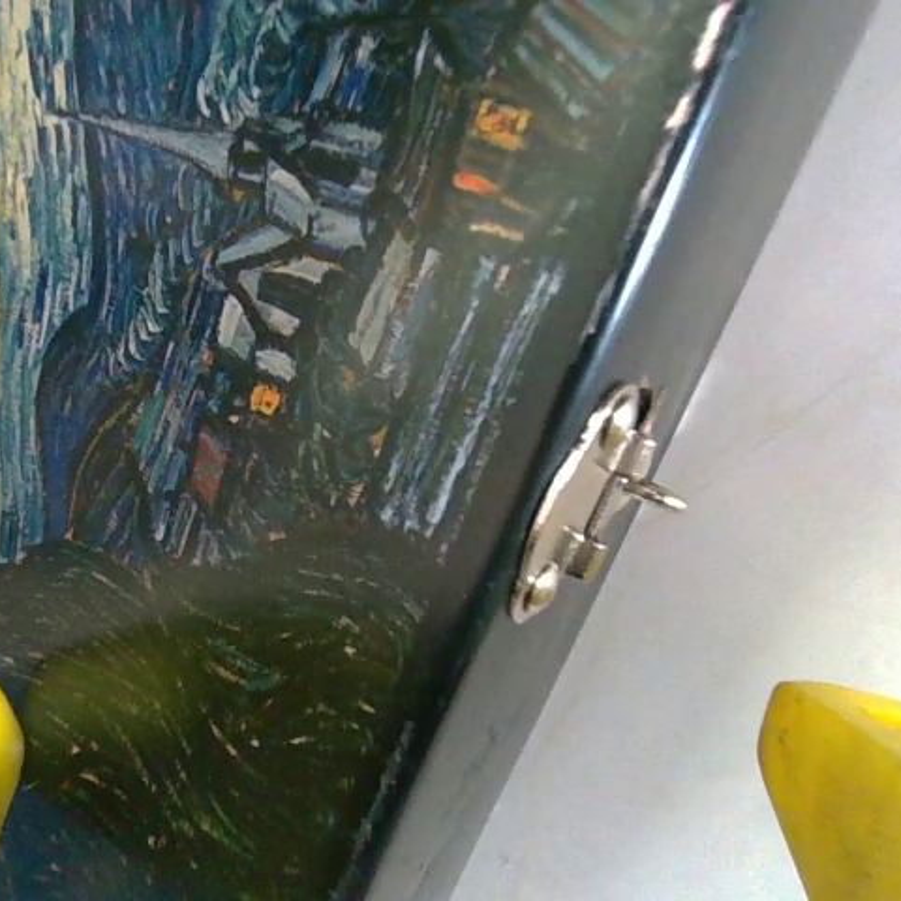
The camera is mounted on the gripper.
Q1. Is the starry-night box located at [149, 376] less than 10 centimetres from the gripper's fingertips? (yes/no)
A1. yes

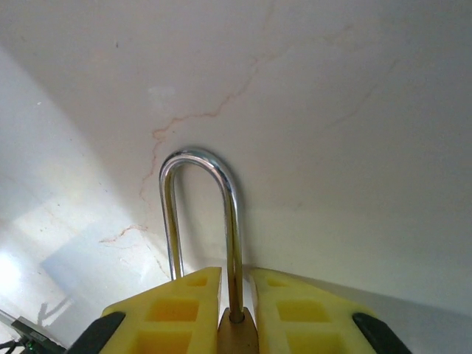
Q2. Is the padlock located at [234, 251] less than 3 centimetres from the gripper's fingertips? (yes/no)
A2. yes

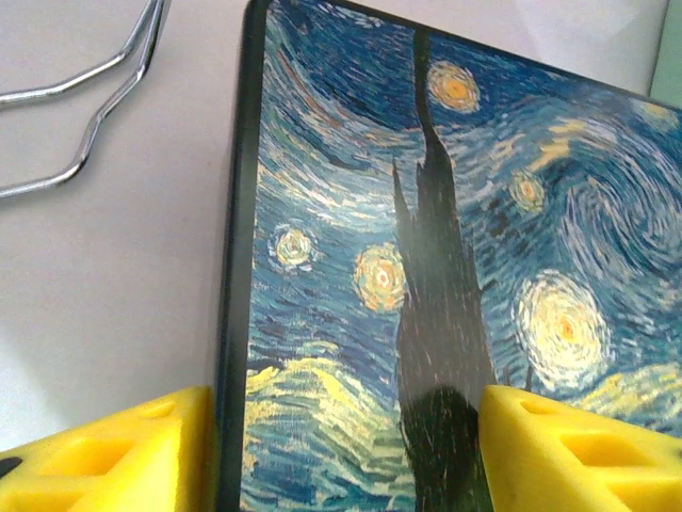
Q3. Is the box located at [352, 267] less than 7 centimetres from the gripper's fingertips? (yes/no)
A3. yes

